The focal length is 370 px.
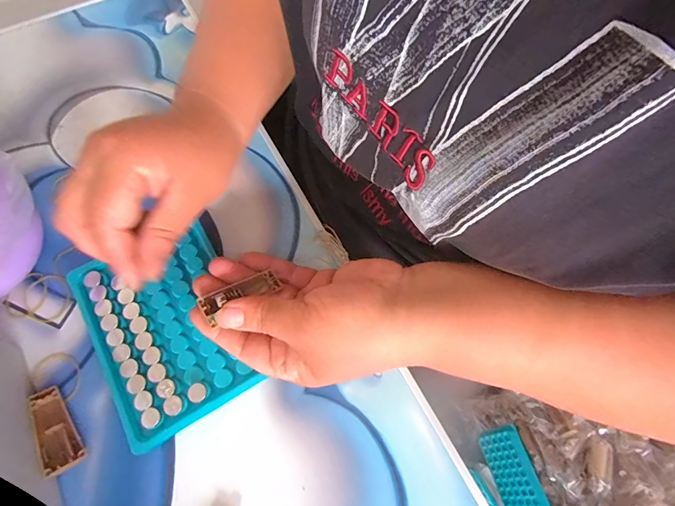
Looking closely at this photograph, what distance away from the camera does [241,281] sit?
0.777 ft

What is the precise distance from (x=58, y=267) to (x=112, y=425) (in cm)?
12.2

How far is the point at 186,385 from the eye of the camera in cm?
24.1

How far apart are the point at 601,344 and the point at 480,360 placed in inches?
2.27

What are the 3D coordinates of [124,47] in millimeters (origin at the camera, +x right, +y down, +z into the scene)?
(-201, -194, 352)

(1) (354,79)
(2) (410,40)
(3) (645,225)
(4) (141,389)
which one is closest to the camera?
(3) (645,225)

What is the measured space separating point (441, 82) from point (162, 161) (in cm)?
14.6

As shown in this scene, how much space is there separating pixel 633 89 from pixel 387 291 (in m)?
0.128

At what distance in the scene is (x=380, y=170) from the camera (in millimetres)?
214

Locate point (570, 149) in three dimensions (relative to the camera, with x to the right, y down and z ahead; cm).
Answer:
(8.3, -3.7, 13.3)

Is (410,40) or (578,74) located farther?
(410,40)

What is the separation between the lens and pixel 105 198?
7.56 inches

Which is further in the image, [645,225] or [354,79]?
[354,79]

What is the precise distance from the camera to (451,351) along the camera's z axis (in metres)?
0.191

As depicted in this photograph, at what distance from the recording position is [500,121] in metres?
0.154

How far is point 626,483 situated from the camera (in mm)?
463

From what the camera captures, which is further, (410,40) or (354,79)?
(354,79)

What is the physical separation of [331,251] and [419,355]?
0.358 feet

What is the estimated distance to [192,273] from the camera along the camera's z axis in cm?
26.6

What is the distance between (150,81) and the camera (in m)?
0.339

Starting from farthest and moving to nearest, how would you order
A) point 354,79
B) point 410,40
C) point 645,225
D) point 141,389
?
point 141,389
point 354,79
point 410,40
point 645,225

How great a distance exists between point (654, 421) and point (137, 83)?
442mm

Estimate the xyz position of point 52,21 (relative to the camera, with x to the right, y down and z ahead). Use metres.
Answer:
(-0.273, -0.222, 0.358)
